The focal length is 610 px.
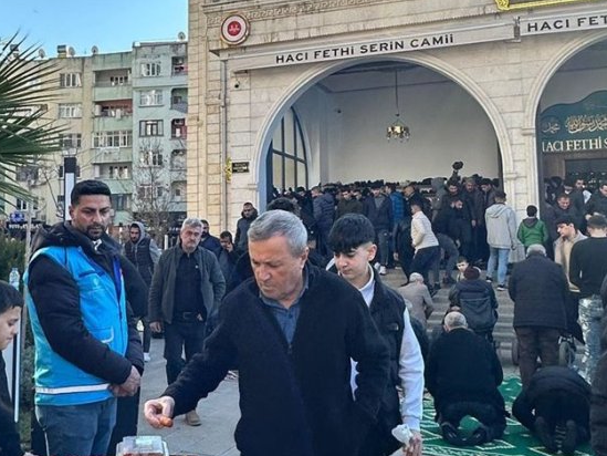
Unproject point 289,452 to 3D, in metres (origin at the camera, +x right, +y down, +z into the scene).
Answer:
(-0.06, 0.86, 2.28)

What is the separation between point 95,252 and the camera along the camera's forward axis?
348cm

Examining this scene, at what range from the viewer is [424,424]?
263 inches

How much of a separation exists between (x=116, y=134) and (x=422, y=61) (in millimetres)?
36823

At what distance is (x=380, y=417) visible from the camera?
9.71 ft

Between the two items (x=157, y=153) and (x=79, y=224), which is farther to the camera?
(x=157, y=153)

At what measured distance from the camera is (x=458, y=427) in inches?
241

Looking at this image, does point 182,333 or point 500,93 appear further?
point 500,93

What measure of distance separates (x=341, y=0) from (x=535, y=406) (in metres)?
12.3

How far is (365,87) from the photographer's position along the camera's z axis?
20.8 metres

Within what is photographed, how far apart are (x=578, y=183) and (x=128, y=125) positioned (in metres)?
39.6

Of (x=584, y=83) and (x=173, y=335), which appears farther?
(x=584, y=83)

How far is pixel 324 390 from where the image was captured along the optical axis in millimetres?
2370

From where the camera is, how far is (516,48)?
14.7 metres

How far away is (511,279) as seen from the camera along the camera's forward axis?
7.21 meters

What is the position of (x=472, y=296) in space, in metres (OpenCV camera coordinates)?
(2.12, 0.88, 7.95)

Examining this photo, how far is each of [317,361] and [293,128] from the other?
16364 mm

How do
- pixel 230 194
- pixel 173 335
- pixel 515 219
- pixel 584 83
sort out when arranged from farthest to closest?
pixel 584 83, pixel 230 194, pixel 515 219, pixel 173 335

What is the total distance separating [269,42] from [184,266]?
1059cm

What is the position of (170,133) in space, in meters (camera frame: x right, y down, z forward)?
(-10.09, -7.05, 45.15)

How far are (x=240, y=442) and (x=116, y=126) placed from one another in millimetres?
48067

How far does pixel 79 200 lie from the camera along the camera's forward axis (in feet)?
11.6

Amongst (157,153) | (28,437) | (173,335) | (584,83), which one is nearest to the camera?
(28,437)
